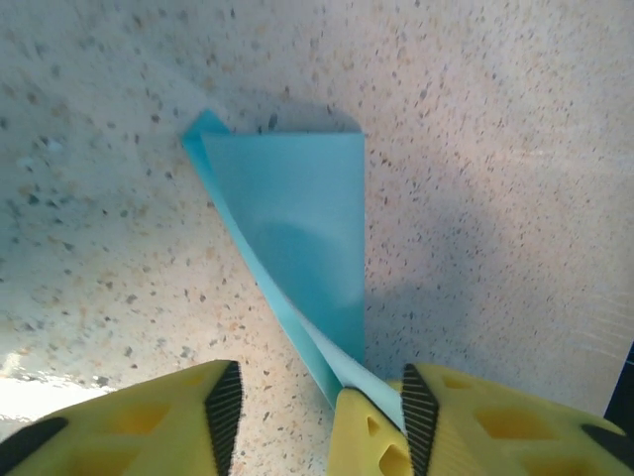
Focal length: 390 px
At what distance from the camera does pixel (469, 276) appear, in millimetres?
248 mm

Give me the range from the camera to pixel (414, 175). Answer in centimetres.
19.4 cm

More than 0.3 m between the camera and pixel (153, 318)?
no

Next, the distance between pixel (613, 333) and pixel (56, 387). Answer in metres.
0.625 m

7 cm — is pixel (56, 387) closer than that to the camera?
no

